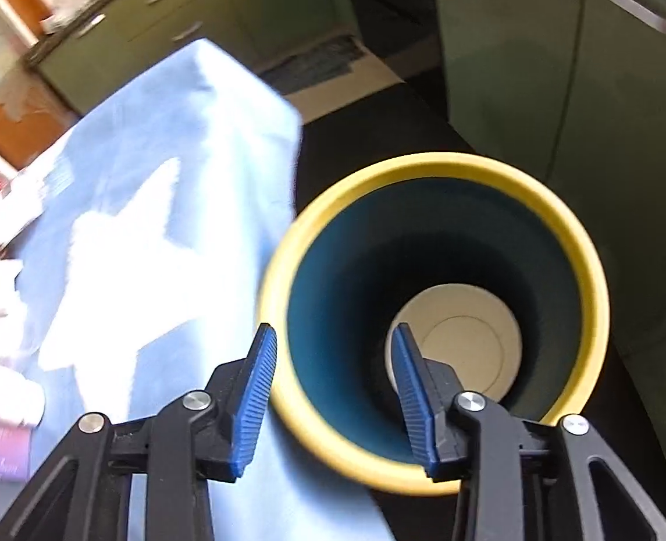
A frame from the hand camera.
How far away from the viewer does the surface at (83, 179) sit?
30.7 cm from the camera.
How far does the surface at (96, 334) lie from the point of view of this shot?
About 21.1 cm from the camera.
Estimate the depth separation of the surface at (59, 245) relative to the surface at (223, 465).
Something like 20.5 cm.
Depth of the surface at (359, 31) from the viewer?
The depth is 123.3 cm.
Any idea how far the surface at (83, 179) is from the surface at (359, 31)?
Around 133.7 cm, point to point.
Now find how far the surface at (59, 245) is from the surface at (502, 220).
Straight line: 39.5 cm.
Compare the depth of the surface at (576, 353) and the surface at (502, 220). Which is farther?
The surface at (502, 220) is the farther one.
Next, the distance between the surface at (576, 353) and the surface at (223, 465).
They're about 21.9 cm apart.
